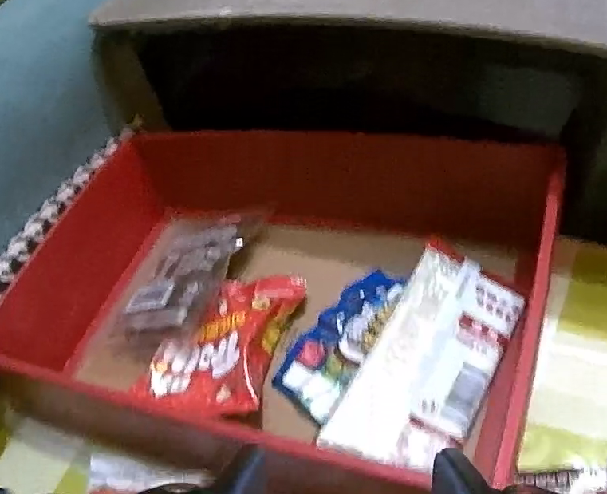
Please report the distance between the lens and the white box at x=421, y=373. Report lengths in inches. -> It's roughly 10.5 inches from the lens.
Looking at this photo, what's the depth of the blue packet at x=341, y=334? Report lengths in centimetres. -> I'd say 30.4 centimetres.
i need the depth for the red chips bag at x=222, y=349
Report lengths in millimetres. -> Its depth is about 309 millimetres.
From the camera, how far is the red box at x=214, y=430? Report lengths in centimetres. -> Maybe 22.3 centimetres.
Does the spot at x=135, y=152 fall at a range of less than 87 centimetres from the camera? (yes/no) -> yes
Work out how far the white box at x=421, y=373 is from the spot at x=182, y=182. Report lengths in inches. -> Around 9.0 inches.
